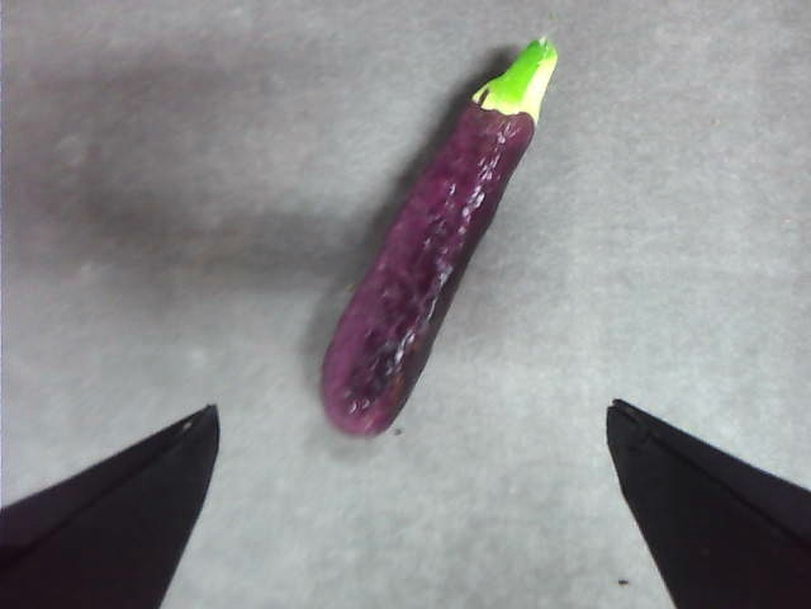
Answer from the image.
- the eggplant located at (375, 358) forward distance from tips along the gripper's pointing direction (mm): 93
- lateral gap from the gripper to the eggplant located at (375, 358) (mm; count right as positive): -16
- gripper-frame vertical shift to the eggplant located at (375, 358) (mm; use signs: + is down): 29
